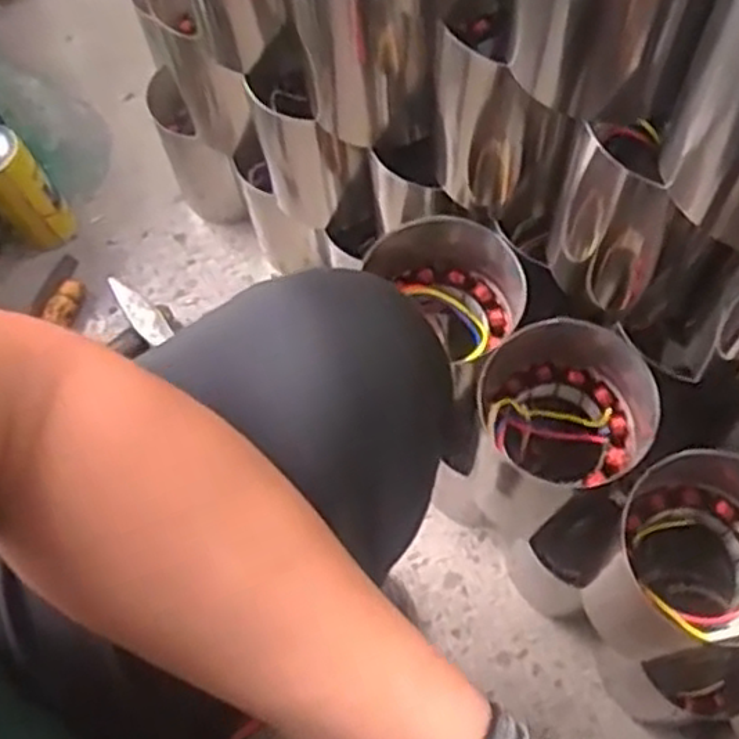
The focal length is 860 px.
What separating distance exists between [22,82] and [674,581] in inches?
37.78

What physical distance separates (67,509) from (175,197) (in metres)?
0.74

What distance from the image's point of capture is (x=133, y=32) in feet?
3.68

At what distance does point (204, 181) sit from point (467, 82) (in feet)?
1.65

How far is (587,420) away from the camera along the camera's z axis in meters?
0.68

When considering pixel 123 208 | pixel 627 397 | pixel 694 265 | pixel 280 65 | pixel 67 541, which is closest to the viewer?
pixel 67 541

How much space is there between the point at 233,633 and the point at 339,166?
21.64 inches

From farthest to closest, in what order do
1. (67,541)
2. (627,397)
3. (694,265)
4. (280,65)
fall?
(280,65)
(627,397)
(694,265)
(67,541)

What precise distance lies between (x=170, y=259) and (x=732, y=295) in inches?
26.22

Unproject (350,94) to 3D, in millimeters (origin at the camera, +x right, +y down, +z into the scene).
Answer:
(-13, -209, 649)

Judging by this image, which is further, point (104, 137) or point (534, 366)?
point (104, 137)

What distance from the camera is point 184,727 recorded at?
17.42 inches

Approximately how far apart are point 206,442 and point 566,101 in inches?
11.85

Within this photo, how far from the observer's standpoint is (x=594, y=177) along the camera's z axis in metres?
0.55

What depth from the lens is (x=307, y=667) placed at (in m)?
0.35

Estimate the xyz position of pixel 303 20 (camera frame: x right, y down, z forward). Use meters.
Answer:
(-0.046, -0.251, 0.612)

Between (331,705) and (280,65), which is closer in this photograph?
(331,705)

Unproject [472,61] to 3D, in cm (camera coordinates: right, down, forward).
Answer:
(6.7, -20.0, 54.7)

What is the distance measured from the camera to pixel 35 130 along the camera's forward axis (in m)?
1.07

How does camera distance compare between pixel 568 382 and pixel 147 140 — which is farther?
pixel 147 140

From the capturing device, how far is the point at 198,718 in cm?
44.4

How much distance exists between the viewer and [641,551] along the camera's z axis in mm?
756

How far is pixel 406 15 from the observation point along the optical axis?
54.5 centimetres
